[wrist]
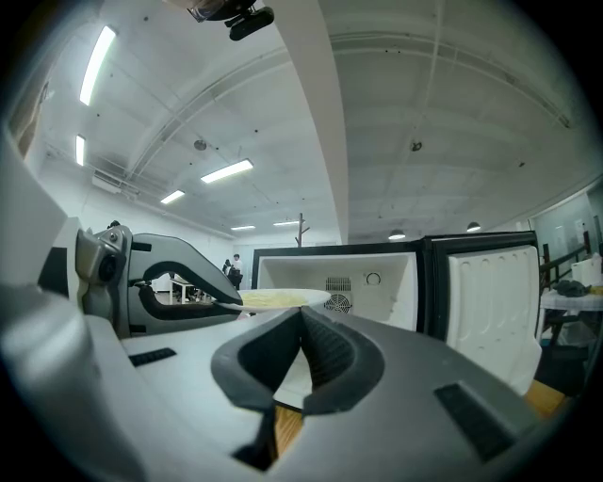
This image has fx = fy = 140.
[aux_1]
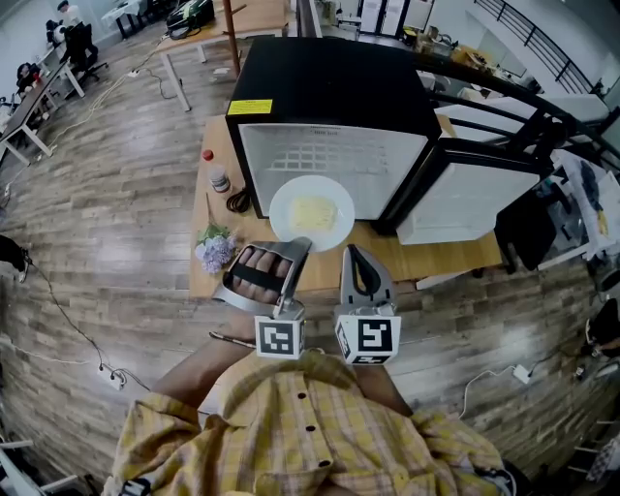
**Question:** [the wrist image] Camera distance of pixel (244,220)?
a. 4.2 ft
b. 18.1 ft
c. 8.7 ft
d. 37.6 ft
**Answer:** b. 18.1 ft

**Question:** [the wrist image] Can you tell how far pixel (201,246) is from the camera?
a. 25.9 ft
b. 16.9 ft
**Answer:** b. 16.9 ft

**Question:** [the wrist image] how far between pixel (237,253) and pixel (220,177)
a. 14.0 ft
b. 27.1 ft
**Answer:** a. 14.0 ft

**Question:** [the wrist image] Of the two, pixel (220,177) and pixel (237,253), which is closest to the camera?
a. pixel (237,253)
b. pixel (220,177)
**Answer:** b. pixel (220,177)

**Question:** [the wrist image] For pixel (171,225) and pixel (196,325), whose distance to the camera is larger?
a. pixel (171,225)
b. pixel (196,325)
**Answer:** a. pixel (171,225)

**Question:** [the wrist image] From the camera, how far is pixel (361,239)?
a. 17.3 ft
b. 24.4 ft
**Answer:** a. 17.3 ft

